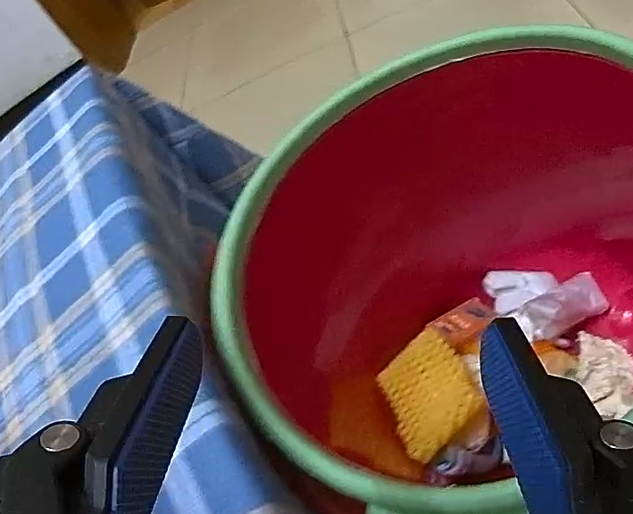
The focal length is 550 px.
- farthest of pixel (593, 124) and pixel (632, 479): Pixel (593, 124).
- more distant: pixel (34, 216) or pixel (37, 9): Pixel (37, 9).
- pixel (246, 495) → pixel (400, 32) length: 120.4cm.
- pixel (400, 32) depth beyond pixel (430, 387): 86.4cm.
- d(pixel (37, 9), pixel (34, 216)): 165.1cm.
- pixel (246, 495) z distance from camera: 17.1cm.
